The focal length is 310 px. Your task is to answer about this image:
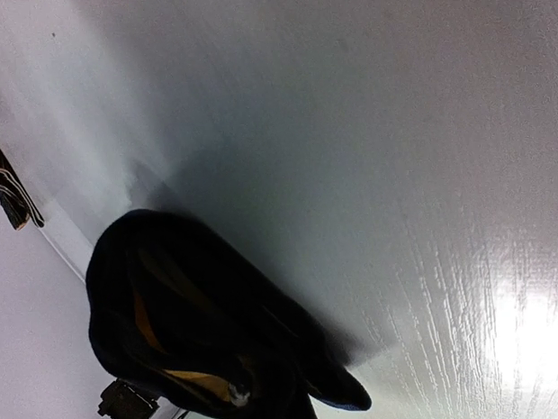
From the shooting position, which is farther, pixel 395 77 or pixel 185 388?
pixel 185 388

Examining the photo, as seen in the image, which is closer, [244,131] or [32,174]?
[244,131]

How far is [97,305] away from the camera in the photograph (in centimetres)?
5.7

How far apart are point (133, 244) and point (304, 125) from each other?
1.82 inches

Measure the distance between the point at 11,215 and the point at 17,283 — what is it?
1.008 ft

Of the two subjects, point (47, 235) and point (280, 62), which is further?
point (47, 235)

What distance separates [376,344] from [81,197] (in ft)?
0.41

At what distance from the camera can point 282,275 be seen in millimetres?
63

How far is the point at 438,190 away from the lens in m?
0.03

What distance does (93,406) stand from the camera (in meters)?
0.52

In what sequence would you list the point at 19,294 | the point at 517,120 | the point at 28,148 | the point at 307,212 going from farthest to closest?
the point at 19,294
the point at 28,148
the point at 307,212
the point at 517,120

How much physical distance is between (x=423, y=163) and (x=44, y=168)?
17.1 centimetres

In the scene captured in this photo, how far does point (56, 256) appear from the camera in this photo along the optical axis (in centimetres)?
51.3

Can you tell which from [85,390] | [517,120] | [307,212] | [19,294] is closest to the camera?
[517,120]

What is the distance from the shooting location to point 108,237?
6.3 cm

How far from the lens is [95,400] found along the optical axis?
0.53 meters

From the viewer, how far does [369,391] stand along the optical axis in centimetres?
8.7

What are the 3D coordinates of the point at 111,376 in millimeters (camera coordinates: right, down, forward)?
(-387, 387, 573)

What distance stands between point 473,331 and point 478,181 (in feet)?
0.10

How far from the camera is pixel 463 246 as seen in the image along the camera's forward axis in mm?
34

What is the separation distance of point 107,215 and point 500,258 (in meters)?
0.12

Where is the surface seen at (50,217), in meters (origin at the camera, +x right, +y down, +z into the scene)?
(-0.219, 0.008, 0.242)

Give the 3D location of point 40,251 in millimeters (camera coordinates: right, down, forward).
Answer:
(-476, 85, 490)
